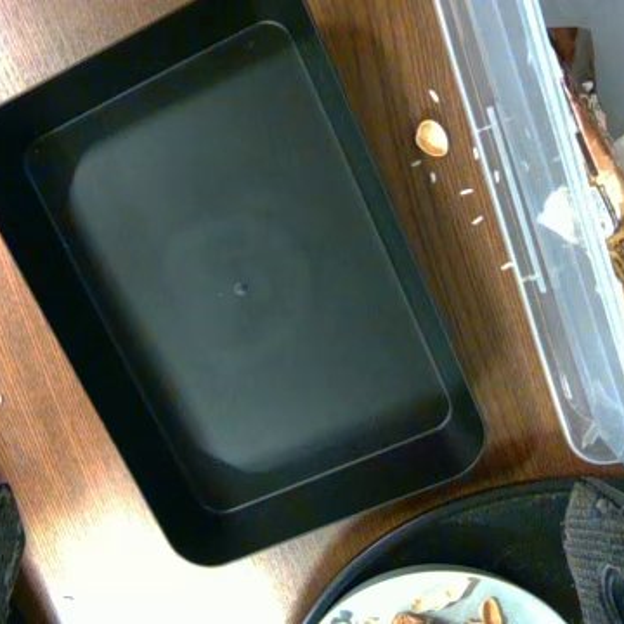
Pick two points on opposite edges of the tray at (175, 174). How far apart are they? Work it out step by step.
Physical span: about 27.4 cm
Edge pixels: (118, 43), (323, 523)
Span in the image = sqrt((323 - 118)^2 + (523 - 43)^2) = 522 px
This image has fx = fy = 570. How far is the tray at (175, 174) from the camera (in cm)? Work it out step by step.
Depth = focal length * physical span / span in the image = 570 * 27.4 / 522 = 29.9 cm
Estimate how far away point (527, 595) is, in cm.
33.1
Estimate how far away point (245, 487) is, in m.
0.350
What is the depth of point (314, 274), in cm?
32.1
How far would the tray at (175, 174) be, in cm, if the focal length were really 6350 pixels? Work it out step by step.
Depth = focal length * physical span / span in the image = 6350 * 27.4 / 522 = 333.3 cm
